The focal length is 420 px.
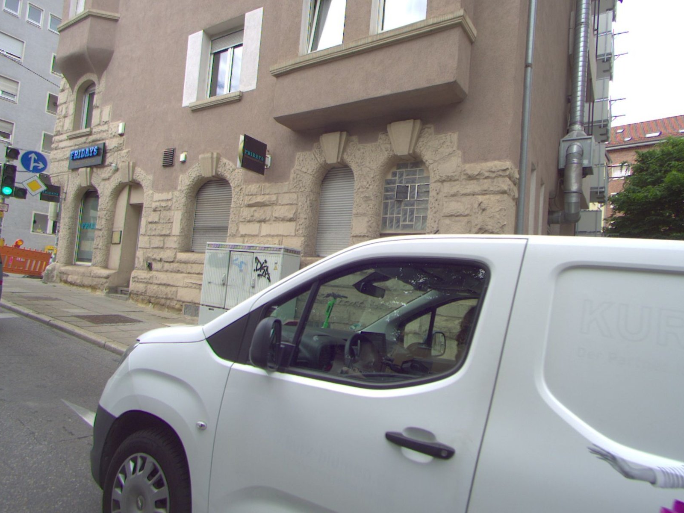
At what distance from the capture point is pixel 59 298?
407 inches

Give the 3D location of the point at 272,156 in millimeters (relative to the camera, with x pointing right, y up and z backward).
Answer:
(-1398, 1973, -8797)

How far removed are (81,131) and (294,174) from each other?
8.81 m

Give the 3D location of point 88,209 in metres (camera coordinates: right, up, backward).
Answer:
(-7.97, 1.42, -13.70)

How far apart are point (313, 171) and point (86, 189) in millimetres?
8957

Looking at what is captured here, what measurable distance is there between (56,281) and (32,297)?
3.57 meters

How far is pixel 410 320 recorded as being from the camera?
10.4 ft

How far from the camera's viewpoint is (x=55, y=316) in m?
8.23

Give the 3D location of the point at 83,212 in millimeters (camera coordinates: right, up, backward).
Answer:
(-8086, 1334, -13668)

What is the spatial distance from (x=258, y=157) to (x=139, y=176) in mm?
4698

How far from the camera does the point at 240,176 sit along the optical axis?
30.4 ft

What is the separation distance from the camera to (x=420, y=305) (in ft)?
9.96

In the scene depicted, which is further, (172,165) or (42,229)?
(42,229)

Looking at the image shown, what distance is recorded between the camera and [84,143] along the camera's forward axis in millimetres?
13354

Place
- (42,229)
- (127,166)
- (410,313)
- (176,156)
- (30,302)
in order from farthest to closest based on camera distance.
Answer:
(42,229)
(127,166)
(176,156)
(30,302)
(410,313)

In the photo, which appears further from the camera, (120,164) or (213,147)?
(120,164)

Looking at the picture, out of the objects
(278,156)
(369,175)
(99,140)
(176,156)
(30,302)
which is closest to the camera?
(369,175)

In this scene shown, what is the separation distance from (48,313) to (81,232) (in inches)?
234

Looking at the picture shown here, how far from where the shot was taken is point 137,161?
1162 centimetres

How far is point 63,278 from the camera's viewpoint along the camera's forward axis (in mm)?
13051

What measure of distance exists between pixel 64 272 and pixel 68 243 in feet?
3.03

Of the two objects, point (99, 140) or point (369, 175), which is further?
point (99, 140)

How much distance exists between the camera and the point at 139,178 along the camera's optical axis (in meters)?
11.5
